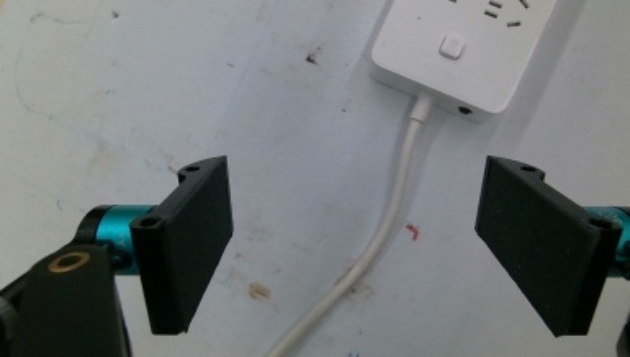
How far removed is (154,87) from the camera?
26.4cm

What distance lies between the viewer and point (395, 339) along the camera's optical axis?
23.6 cm

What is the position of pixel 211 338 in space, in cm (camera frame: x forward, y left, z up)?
(25.3, 7.3, -11.3)

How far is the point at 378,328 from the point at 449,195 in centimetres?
10.0

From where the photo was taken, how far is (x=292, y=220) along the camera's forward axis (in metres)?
0.247

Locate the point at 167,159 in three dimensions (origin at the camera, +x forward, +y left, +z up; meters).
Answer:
(0.261, 0.107, 0.014)

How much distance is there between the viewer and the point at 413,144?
8.86 inches

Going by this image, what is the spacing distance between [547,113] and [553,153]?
2.6 cm

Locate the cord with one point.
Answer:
[387,223]

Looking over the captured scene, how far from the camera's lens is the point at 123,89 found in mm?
267

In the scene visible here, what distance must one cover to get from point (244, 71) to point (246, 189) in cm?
8.4

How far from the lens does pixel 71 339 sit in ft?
0.163

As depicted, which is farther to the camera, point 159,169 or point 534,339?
point 159,169

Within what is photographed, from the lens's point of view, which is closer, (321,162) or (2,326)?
(2,326)

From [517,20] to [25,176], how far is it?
14.19 inches

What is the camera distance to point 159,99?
0.263 meters

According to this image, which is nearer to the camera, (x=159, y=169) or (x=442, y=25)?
(x=442, y=25)

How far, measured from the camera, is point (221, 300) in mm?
253
